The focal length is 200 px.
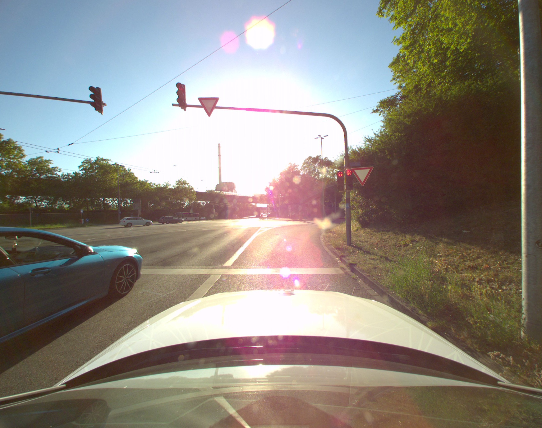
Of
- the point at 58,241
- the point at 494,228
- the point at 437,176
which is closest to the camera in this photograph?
the point at 58,241

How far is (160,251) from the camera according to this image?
27.0 feet

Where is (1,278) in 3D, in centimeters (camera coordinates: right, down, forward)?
(-277, 66, 206)

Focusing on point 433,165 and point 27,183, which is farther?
point 27,183

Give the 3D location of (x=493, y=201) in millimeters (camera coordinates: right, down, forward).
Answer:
(7537, -378, 6981)

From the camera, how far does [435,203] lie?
24.6 ft

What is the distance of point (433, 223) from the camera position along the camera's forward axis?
7409mm

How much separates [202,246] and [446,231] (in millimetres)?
9412

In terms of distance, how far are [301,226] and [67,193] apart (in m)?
73.8

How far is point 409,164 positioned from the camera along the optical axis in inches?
344

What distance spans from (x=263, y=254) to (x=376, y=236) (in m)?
5.18

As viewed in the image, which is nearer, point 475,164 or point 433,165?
point 475,164

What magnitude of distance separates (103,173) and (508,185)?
2806 inches

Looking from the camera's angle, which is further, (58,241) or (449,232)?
(449,232)

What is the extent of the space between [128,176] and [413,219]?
279 feet

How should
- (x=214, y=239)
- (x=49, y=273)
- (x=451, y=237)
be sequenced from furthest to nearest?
1. (x=214, y=239)
2. (x=451, y=237)
3. (x=49, y=273)

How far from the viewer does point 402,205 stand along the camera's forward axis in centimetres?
822

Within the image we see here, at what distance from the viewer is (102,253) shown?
3.40 metres

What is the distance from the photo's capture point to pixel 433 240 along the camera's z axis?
6219 mm

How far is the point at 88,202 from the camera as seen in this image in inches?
2281

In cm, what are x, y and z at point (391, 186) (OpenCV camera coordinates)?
(549, -122, 951)

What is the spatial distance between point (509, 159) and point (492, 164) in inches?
16.8

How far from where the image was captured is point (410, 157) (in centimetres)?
883
